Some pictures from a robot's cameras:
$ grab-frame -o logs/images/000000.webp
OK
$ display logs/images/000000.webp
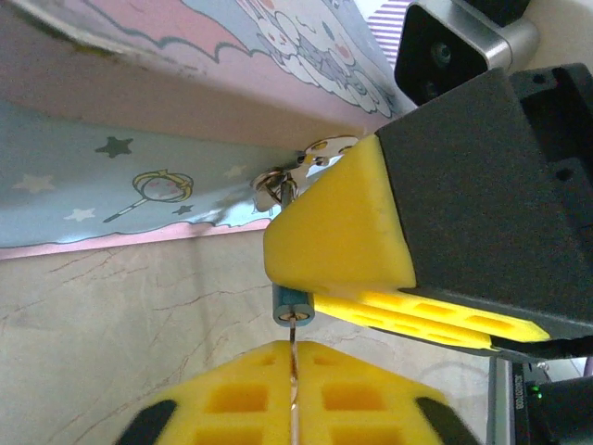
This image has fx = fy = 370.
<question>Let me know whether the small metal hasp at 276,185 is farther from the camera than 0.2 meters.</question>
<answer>no</answer>
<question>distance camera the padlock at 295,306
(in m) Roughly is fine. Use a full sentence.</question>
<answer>The estimated depth of the padlock at 295,306 from the camera is 0.10 meters.</answer>
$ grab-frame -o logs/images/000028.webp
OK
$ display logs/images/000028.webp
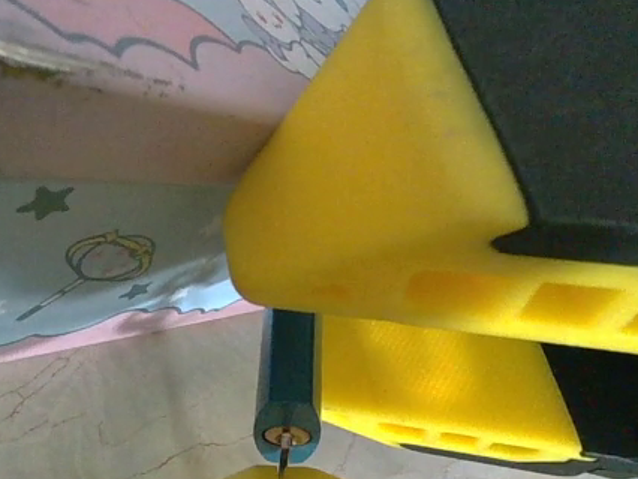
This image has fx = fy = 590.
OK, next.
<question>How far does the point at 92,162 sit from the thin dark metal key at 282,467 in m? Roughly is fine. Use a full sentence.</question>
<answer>The segment joining the thin dark metal key at 282,467 and the point at 92,162 has a length of 0.05 meters.</answer>
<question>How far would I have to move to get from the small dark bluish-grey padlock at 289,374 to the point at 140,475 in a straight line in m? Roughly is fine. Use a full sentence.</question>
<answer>The distance from the small dark bluish-grey padlock at 289,374 to the point at 140,475 is 0.04 meters.</answer>
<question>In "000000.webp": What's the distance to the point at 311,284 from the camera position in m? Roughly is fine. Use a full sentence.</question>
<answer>In camera coordinates, the point at 311,284 has a depth of 0.09 meters.</answer>
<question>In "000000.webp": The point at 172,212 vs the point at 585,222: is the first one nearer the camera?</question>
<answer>no</answer>
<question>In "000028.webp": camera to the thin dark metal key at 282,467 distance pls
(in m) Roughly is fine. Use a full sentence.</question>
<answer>The thin dark metal key at 282,467 lies at roughly 0.09 meters from the camera.</answer>
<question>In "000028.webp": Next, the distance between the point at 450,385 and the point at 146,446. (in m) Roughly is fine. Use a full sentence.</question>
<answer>The real-world distance between the point at 450,385 and the point at 146,446 is approximately 0.06 meters.</answer>
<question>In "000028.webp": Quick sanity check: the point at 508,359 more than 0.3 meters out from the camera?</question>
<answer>no</answer>
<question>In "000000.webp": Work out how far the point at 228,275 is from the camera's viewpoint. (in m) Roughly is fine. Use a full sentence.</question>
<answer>The z-distance from the camera to the point at 228,275 is 0.15 meters.</answer>
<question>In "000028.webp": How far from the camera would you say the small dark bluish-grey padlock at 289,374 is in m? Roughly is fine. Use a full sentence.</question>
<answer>Measured from the camera, the small dark bluish-grey padlock at 289,374 is 0.10 meters away.</answer>
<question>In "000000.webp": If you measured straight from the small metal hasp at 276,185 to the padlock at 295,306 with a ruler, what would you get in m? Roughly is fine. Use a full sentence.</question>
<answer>Measured point to point, the small metal hasp at 276,185 and the padlock at 295,306 are 0.04 meters apart.</answer>
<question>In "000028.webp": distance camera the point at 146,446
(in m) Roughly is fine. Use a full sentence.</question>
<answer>The distance from the camera to the point at 146,446 comes out to 0.12 meters.</answer>
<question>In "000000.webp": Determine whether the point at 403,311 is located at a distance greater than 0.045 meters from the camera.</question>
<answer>yes</answer>
